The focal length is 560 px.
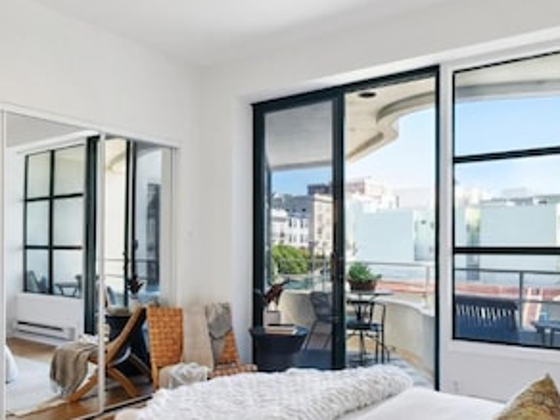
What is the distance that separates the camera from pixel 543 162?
11.7 feet

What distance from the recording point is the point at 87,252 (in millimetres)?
3732

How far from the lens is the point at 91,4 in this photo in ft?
11.4

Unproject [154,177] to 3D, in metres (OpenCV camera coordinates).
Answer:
(-0.99, -0.25, 4.31)

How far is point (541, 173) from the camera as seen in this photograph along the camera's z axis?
11.7 feet

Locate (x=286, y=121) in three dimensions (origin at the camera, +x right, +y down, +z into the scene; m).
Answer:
(0.03, -0.70, 4.61)

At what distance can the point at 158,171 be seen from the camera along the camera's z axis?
435 centimetres

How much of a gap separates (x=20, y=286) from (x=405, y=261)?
269 centimetres

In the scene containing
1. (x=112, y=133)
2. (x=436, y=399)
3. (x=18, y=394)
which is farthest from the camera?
(x=112, y=133)

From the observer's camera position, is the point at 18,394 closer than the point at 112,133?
Yes

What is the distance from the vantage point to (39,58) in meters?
3.39

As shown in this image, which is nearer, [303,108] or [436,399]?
[436,399]

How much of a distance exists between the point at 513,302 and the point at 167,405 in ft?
8.34

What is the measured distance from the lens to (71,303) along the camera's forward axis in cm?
362

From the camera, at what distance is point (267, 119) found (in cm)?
470

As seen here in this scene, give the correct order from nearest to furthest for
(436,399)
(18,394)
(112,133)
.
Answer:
(436,399)
(18,394)
(112,133)

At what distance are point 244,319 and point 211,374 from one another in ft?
2.50

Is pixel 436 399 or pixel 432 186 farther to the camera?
pixel 432 186

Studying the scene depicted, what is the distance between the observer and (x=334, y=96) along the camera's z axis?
4384mm

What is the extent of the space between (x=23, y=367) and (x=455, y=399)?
252 cm

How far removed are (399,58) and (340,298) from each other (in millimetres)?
1738

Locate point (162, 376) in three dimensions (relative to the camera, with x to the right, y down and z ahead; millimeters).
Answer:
(-810, 1141, 3679)

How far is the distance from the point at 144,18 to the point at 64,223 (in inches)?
57.3
